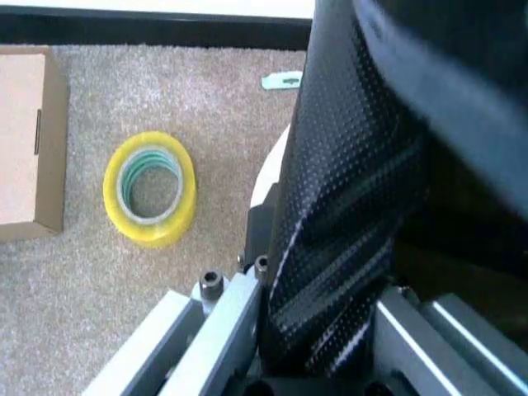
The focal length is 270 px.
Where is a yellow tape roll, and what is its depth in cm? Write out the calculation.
Position in the image: (145, 150)
Opposite edges: (103, 189), (195, 189)
Apparent size = 195 - 103 = 92 px
True size ~ 12.1 cm
Depth = focal length * true size / apparent size = 270 * 12.1 / 92 = 35.5 cm
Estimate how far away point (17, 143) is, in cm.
32.9
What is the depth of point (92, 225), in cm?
37.6
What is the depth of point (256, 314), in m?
0.087
